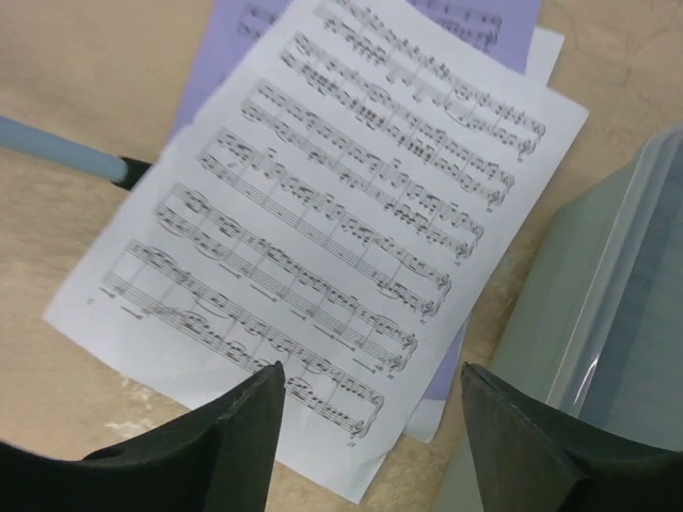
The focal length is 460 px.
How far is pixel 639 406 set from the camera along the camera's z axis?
6.44 inches

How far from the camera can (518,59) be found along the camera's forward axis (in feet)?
1.05

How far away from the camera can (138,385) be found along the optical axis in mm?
277

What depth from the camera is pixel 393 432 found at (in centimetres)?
28.7

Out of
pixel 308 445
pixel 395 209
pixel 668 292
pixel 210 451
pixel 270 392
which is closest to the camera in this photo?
pixel 210 451

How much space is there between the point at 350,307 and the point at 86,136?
0.624 feet

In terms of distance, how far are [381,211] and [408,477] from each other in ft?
0.56

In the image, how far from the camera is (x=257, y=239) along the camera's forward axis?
11.54 inches

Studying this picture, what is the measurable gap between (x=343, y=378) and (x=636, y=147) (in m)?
0.28

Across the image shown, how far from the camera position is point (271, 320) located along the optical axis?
288mm

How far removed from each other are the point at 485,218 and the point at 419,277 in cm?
6.2

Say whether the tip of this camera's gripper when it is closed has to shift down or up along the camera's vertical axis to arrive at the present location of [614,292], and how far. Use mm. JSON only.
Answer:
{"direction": "up", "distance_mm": 22}

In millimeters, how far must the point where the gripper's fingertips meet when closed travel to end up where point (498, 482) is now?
56

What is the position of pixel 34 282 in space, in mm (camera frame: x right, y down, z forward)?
(-175, 15, 278)

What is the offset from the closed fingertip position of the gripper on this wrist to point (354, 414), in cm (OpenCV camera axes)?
(-0.1, 6.1, 14.1)

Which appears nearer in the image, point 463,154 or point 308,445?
point 308,445

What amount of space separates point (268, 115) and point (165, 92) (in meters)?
0.06

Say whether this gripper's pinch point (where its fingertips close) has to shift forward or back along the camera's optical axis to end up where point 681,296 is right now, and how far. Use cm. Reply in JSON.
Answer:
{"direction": "forward", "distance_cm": 2.9}

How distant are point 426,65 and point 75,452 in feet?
1.06

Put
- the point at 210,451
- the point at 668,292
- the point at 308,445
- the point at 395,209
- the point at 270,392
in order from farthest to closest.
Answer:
the point at 395,209 → the point at 308,445 → the point at 668,292 → the point at 270,392 → the point at 210,451

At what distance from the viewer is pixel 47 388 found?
0.891 ft

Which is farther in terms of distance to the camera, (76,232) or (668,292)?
(76,232)

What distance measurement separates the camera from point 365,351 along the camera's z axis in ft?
0.96

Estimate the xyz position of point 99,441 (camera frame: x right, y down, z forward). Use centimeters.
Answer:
(-13.7, 10.5, 27.1)

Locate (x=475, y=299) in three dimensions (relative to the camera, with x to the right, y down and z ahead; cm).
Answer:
(9.0, 2.9, 30.2)

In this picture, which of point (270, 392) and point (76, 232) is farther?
point (76, 232)

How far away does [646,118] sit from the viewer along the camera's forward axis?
0.33 meters
